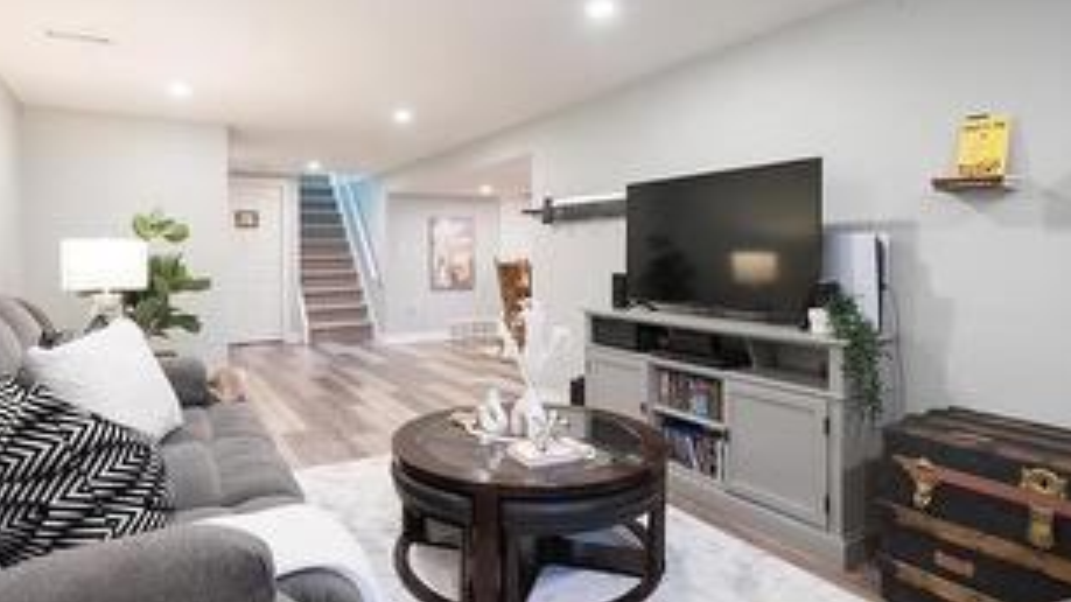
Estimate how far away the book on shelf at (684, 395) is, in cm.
302.8
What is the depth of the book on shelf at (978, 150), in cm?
227.1
